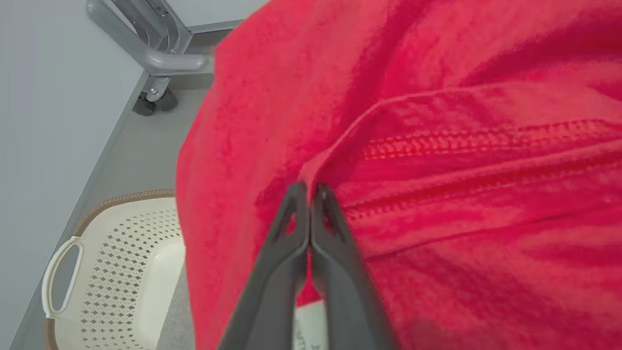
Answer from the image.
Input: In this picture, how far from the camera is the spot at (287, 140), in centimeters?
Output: The spot at (287, 140) sits about 10.8 cm away.
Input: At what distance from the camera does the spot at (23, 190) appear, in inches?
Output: 20.4 in, roughly.
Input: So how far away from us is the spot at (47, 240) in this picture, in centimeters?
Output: Roughly 56.2 cm from the viewpoint.
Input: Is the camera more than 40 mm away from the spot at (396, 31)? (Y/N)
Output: Y
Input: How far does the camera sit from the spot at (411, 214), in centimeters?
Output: It's roughly 10.4 cm from the lens.
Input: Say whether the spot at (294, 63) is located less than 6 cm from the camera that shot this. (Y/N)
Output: N
